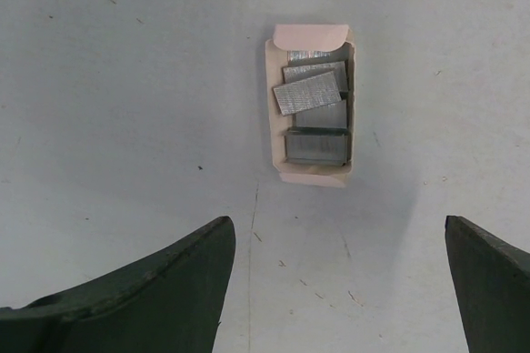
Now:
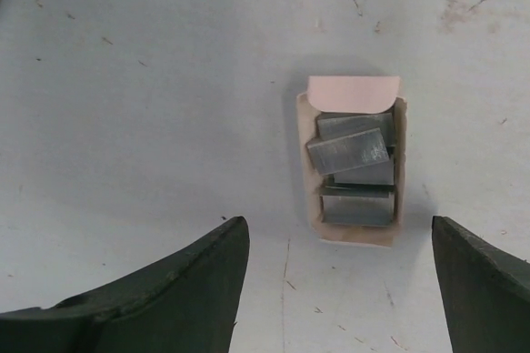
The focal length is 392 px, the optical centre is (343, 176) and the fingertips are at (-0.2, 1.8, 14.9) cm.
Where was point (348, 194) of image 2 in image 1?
[308, 135]
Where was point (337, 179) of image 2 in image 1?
[299, 122]
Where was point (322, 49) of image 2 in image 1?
[289, 9]
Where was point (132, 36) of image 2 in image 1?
out of view
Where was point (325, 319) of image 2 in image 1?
[288, 274]
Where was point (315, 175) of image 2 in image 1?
[281, 118]
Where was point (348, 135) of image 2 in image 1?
[307, 78]
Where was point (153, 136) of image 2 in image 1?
[143, 88]
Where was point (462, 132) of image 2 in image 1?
[404, 82]
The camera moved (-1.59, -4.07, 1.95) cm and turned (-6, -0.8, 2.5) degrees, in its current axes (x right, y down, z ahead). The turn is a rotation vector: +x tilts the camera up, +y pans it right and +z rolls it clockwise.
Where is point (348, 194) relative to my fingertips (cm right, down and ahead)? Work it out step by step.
Match in image 1: (308, 135)
Lens distortion: small
Corrected for the turn = (308, 135) rotated by (6, 0.8, -2.5) degrees = (310, 94)
Shift in y = 94 - 194 = -100 px
Pixels from centre = 94 - 176 = -82 px
Depth = (focal length · move down - pixels from centre · move ahead) / shift = (392 · (-4.07) - (-82) · 1.95) / (-100) = (-1595.44 - (-159.9)) / (-100) = -1435.54 / (-100) = 14.4 cm
Right of the camera = (x - centre x) · depth / focal length = (348 - 343) · 14.4 / 392 = 0.2 cm
Down from the camera = (y - centre y) · depth / focal length = (194 - 176) · 14.4 / 392 = 0.7 cm
Offset = (right, down, depth) - fingertips = (0.2, 0.7, 14.4) - (-0.2, 1.8, 14.9) = (0.4, -1.1, -0.5) cm
Between the fingers? maybe
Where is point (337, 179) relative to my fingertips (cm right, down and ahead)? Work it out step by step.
Match in image 1: (299, 122)
Lens distortion: small
Corrected for the turn = (299, 122) rotated by (6, 0.8, -2.5) degrees = (300, 81)
Shift in y = 81 - 179 = -98 px
Pixels from centre = 81 - 176 = -95 px
Depth = (focal length · move down - pixels from centre · move ahead) / shift = (392 · (-4.07) - (-95) · 1.95) / (-98) = (-1595.44 - (-185.25)) / (-98) = -1410.19 / (-98) = 14.4 cm
Right of the camera = (x - centre x) · depth / focal length = (337 - 343) · 14.4 / 392 = -0.2 cm
Down from the camera = (y - centre y) · depth / focal length = (179 - 176) · 14.4 / 392 = 0.1 cm
Offset = (right, down, depth) - fingertips = (-0.2, 0.1, 14.4) - (-0.2, 1.8, 14.9) = (0.0, -1.7, -0.5) cm
Between the fingers? maybe
